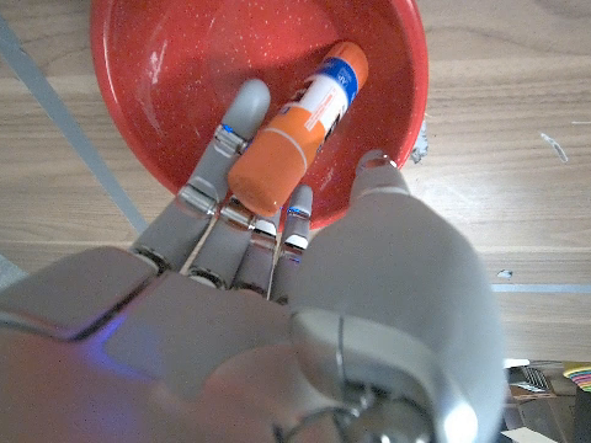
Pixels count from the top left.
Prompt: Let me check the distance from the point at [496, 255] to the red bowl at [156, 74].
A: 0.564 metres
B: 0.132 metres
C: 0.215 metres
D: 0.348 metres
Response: D: 0.348 metres

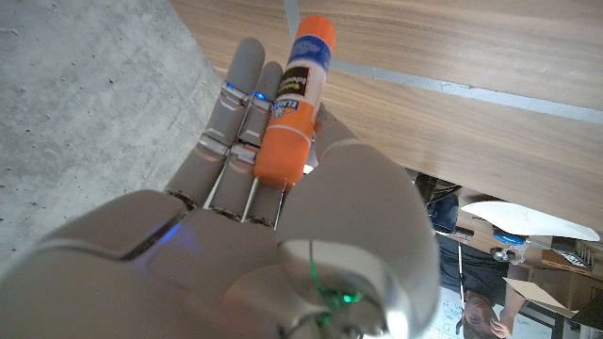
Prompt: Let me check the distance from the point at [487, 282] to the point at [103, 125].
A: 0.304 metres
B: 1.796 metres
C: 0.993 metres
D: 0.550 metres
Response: B: 1.796 metres

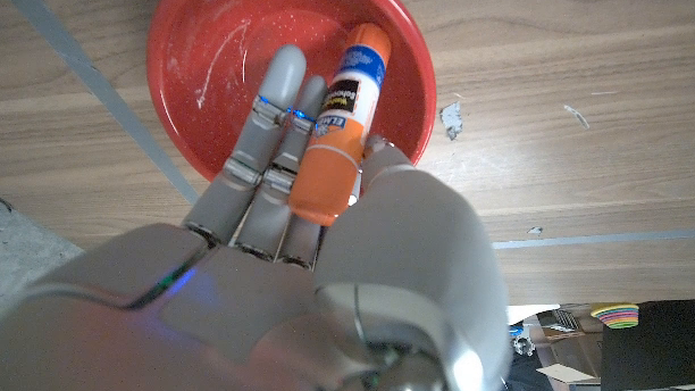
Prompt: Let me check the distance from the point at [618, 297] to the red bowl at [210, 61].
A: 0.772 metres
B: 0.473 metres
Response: A: 0.772 metres

